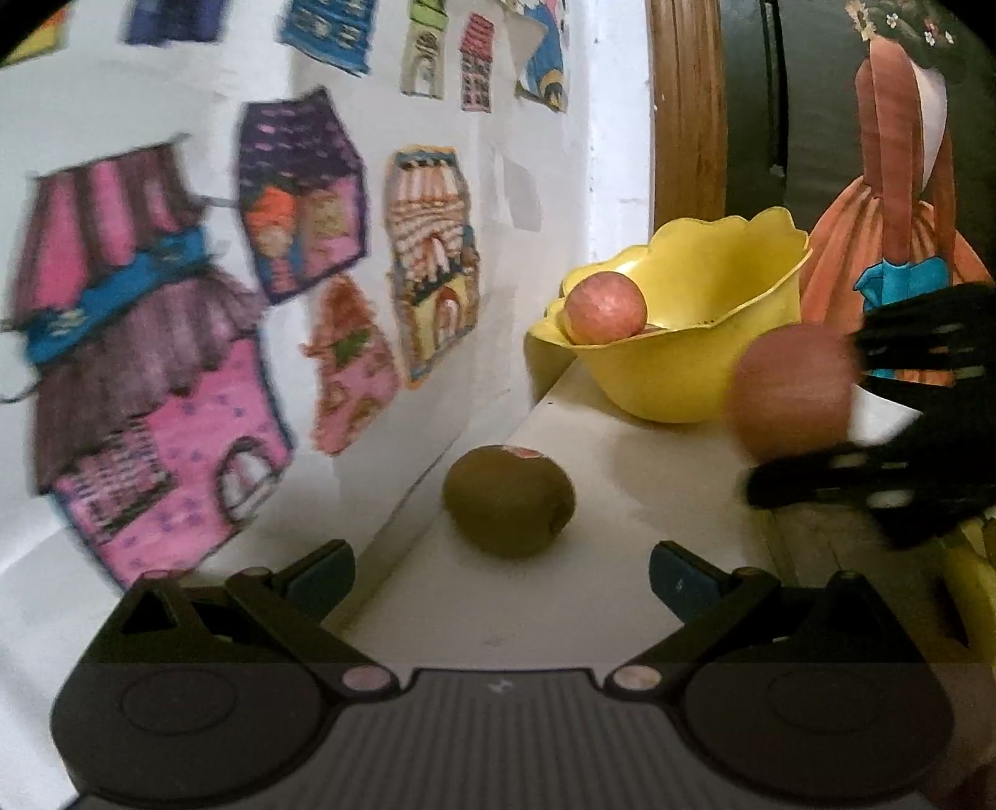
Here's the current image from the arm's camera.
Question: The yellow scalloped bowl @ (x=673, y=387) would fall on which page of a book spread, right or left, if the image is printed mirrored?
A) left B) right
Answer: A)

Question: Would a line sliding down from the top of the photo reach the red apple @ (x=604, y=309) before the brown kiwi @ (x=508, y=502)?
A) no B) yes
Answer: B)

